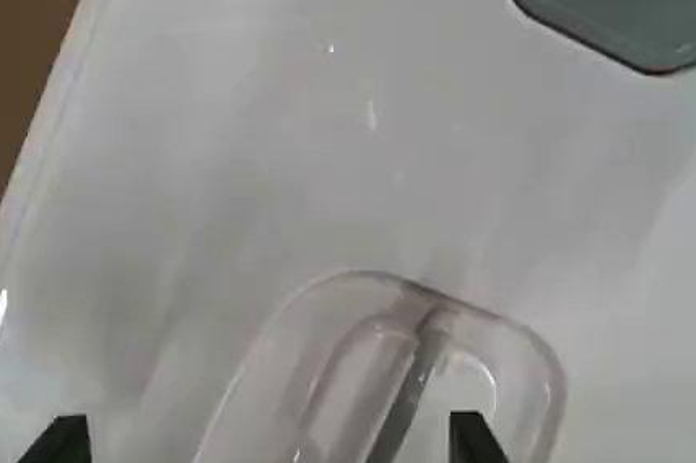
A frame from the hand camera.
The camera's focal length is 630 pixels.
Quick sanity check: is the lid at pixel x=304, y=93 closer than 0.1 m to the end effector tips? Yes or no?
yes
